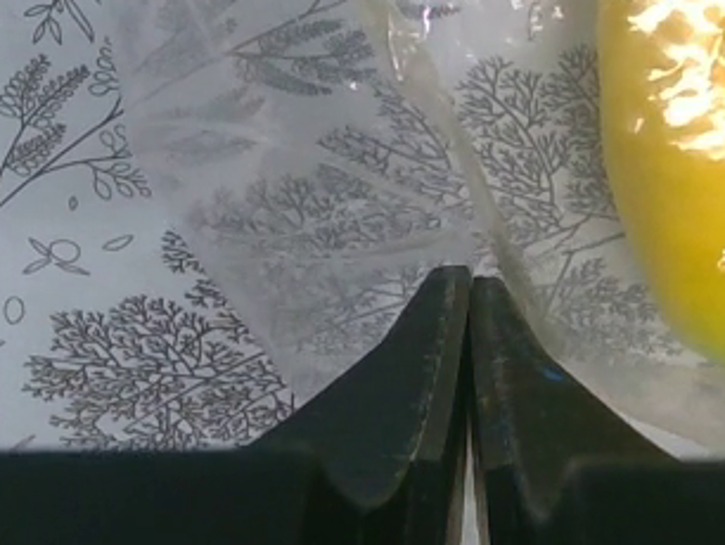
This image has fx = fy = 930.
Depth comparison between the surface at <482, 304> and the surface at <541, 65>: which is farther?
It's the surface at <541, 65>.
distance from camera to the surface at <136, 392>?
It's about 8.6 in away.
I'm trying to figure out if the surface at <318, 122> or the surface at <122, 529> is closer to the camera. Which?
The surface at <122, 529> is closer.
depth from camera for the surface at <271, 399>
Estimated at 8.7 in.
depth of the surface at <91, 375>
That's 8.5 in.
